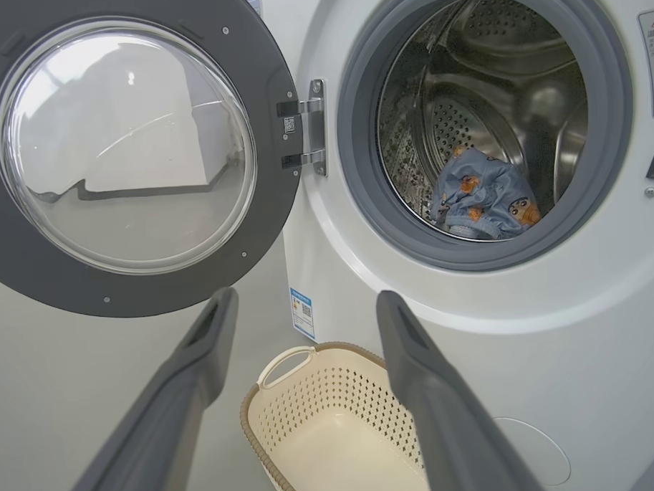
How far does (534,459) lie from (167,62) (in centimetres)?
64.5

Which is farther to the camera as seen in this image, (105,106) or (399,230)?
(399,230)

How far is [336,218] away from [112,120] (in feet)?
1.121

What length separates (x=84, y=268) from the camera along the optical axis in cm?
40.8

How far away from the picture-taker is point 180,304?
1.620 ft

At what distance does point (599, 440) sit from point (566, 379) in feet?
0.250

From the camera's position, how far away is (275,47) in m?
0.434

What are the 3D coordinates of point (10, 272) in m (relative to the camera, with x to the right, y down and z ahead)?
(-0.368, 0.031, 0.367)

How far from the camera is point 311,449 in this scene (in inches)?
21.67

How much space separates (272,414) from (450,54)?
679mm

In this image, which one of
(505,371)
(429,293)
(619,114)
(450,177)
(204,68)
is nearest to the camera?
(619,114)

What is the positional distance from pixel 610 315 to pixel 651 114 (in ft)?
0.583

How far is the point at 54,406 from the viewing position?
60.7 cm

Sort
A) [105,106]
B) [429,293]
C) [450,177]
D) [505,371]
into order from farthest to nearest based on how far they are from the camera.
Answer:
[450,177] → [429,293] → [505,371] → [105,106]

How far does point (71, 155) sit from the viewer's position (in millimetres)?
335

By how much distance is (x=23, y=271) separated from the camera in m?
0.374

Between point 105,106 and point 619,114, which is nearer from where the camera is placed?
point 619,114

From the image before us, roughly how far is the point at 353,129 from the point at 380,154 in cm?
7.8

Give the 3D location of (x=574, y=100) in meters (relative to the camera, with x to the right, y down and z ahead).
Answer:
(0.400, -0.234, 0.587)

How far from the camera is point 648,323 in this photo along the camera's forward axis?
323mm

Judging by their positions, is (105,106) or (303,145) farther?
(303,145)

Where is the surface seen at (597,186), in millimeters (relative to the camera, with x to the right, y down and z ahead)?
(239, -53, 324)

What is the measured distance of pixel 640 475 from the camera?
0.373 m
